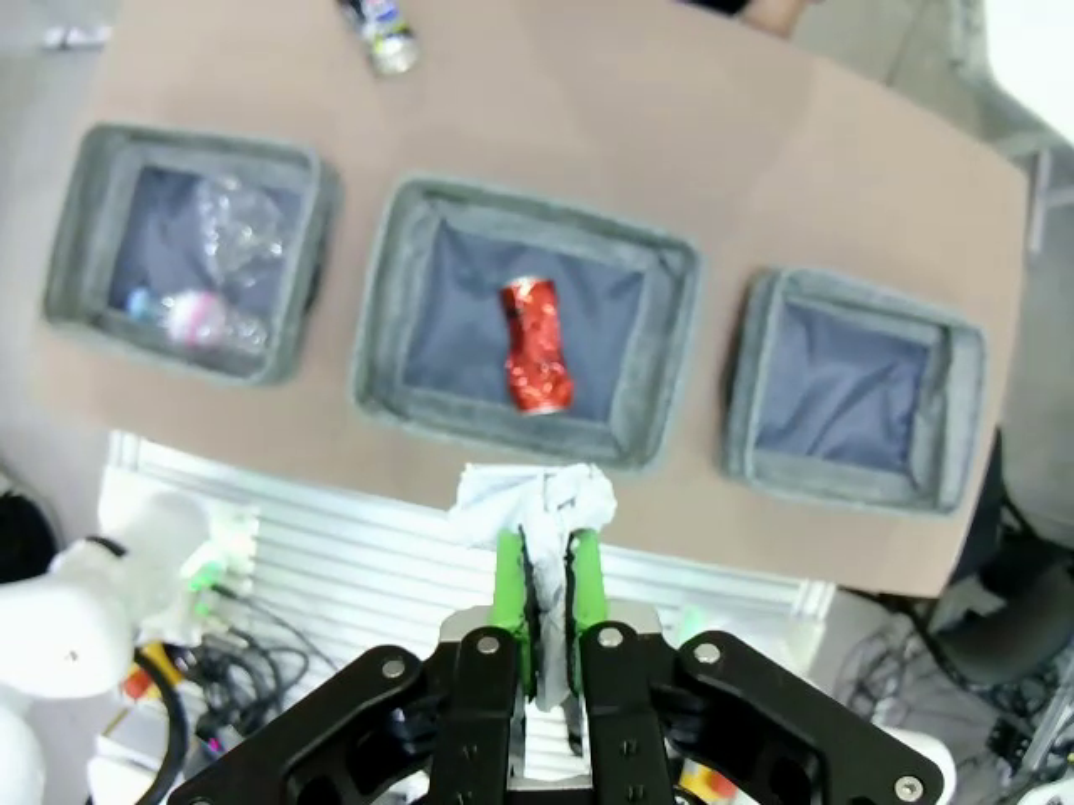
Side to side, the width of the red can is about five centimetres.
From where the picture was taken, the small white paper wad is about fifteen centimetres away.
